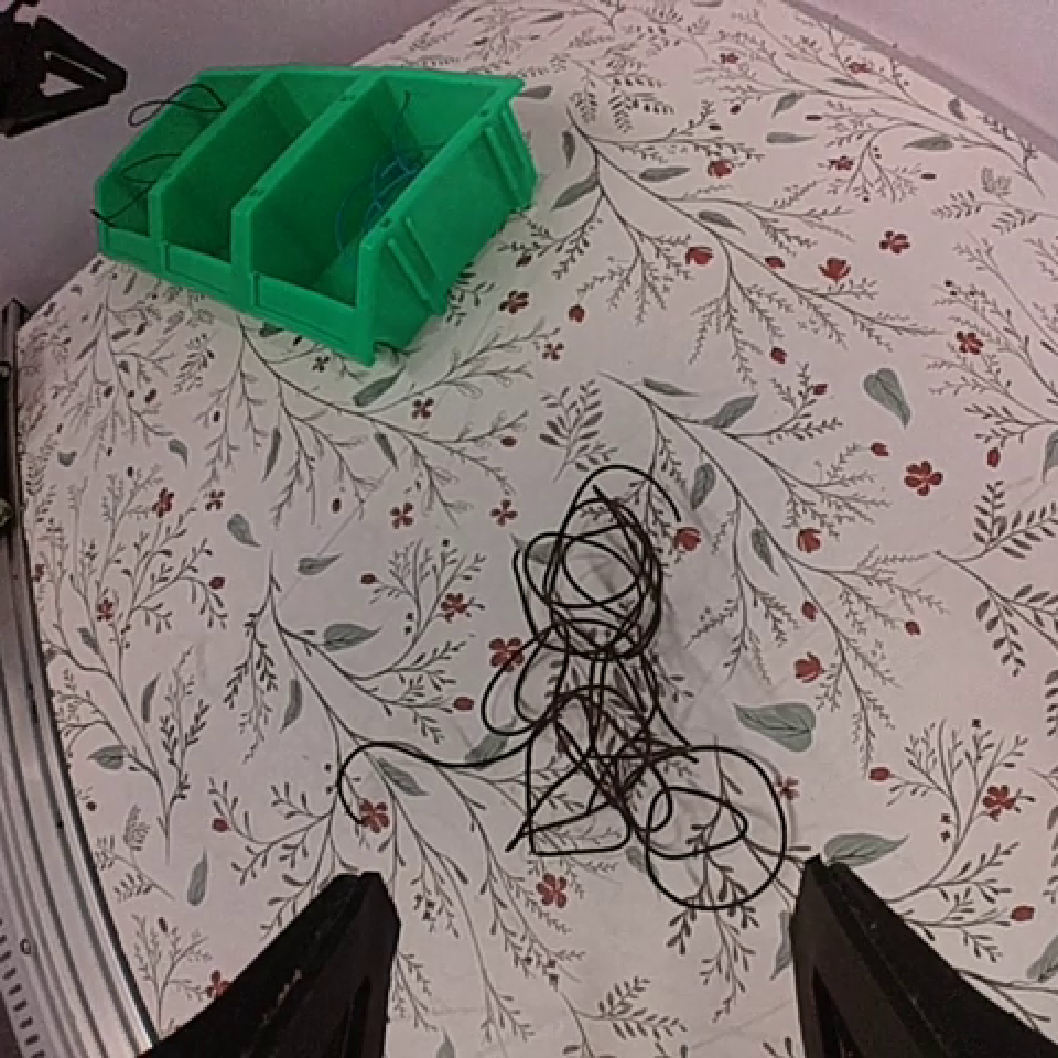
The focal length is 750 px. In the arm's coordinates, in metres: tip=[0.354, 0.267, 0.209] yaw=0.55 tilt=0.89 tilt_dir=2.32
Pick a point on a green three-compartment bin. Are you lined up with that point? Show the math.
Green three-compartment bin: pixel (250, 197)
Spot straight below the gripper: (707, 863)
Offset right in the image: about -0.232 m
Offset up in the image: about 0.357 m
Image right, in the arm's axes = (cos(yaw), sin(yaw)) = (cos(0.55), sin(0.55)) = (0.853, 0.523)
Image up, in the arm's axes = (-sin(yaw), cos(yaw)) = (-0.523, 0.853)
Move = offset right * image right + offset up * image up = -0.232 * (0.853, 0.523) + 0.357 * (-0.523, 0.853) = (-0.385, 0.183) m
New position = tip + move = (0.354, 0.267) + (-0.385, 0.183) = (-0.031, 0.450) m
Length of the move = sqrt((-0.385)^2 + 0.183^2) = 0.426 m
Lined up (within 0.02 m)? 0.426 >= 0.02, so no
